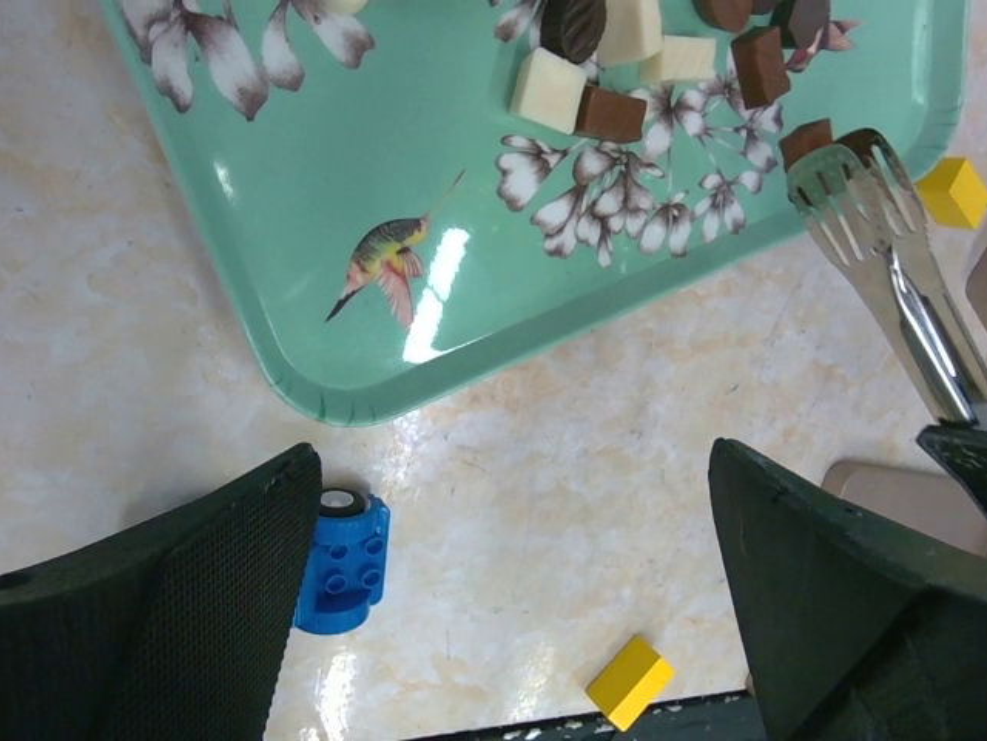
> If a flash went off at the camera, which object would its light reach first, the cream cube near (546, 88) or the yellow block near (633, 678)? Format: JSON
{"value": "the cream cube"}
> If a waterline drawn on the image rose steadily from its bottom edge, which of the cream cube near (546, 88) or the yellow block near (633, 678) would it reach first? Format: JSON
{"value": "the yellow block"}
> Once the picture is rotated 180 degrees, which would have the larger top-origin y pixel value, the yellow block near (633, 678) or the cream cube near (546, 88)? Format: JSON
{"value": "the cream cube"}
